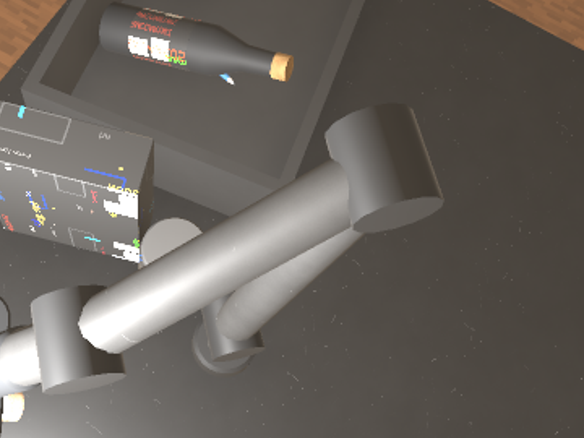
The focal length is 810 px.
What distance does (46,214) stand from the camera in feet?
2.667

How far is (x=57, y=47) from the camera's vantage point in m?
0.844

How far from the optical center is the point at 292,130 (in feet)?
3.244

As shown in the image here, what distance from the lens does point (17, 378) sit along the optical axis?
0.546m

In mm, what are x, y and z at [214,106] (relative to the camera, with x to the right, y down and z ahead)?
(-95, -138, 982)

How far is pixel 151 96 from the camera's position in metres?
0.973

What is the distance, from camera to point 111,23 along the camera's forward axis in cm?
93.1

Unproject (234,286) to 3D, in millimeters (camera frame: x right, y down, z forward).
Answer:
(-35, 40, 480)

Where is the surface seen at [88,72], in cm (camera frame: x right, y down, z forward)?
(-25.0, -18.0, 96.9)

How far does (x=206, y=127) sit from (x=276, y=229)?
1.751 feet

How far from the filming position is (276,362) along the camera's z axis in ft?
2.933

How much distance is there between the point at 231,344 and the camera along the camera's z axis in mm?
764

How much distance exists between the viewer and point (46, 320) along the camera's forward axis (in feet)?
1.636
